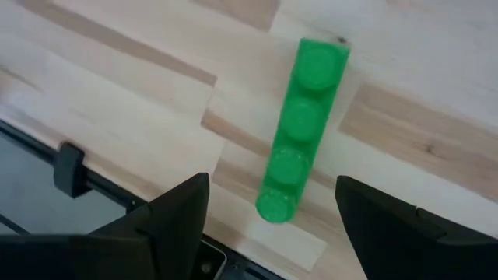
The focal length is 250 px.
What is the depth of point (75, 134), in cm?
25.4
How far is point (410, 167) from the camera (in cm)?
17.4
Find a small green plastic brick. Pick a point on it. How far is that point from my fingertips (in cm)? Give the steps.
Where the fingertips would meet: pixel (273, 184), depth ≈ 10.9 cm
Small green plastic brick: pixel (322, 57), depth ≈ 14.0 cm
Ahead = object depth − fingertip depth = 14.0 − 10.9 = 3.1 cm
Right of the fingertips ≈ 3.0 cm
Down from the fingertips ≈ -6.5 cm
Distance = √(ahead² + right² + down²) = √(3.1² + 3.0² + (-6.5)²) = 7.8 cm
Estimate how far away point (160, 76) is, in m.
0.211
